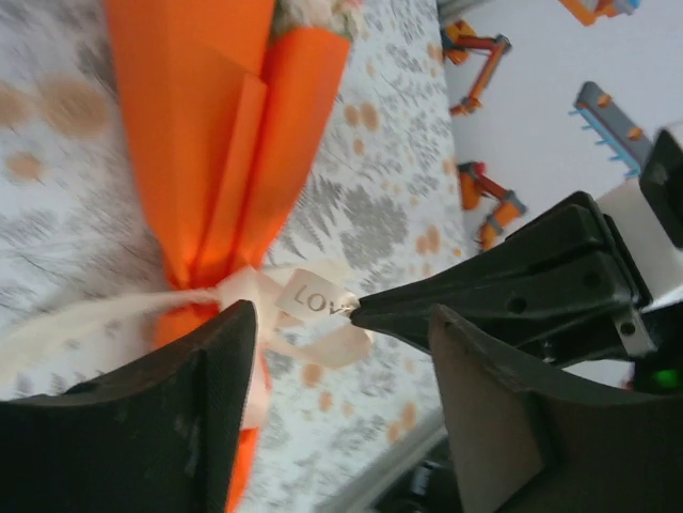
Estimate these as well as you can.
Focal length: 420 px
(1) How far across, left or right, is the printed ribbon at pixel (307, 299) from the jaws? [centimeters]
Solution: Left 1.7 centimeters
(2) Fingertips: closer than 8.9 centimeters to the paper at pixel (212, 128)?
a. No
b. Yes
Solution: a.
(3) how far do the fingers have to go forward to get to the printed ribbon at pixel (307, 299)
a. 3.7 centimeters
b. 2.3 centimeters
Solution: a.
